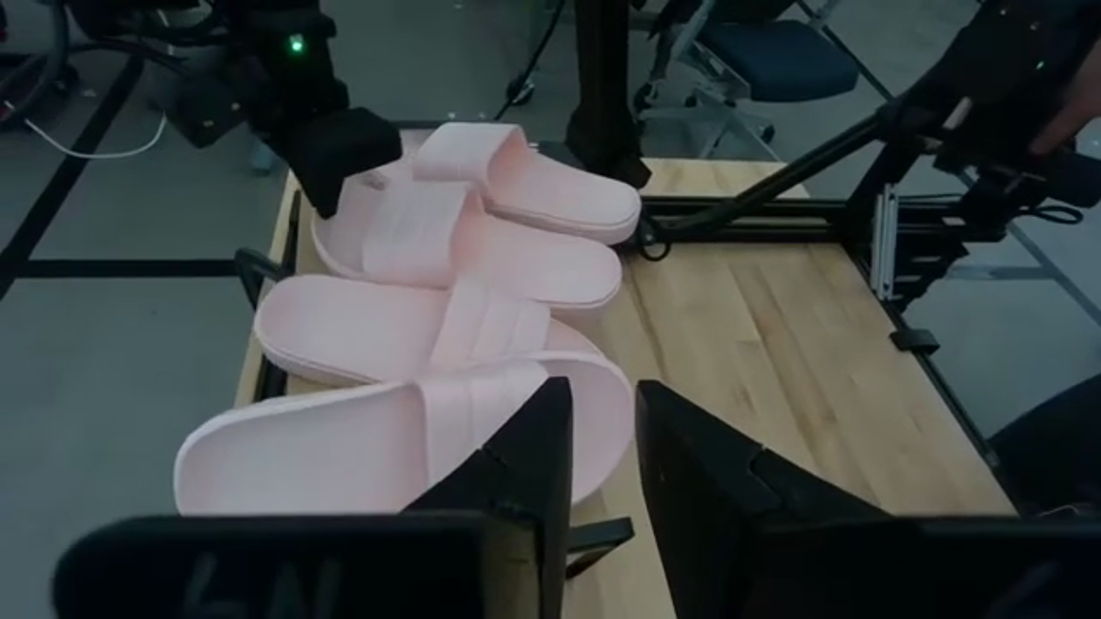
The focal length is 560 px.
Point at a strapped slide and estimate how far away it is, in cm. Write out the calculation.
Position in the image: (541, 191)
Edge pixels: (431, 136), (633, 228)
Size in pixels = √((633 − 431)² + (228 − 136)²) = 222 px
Real size ≈ 20.0 cm
Depth = focal length × real size / size in pixels = 560 × 20.0 / 222 = 50.5 cm
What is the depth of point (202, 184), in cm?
189.2
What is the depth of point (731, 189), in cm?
84.2
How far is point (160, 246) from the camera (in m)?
1.701
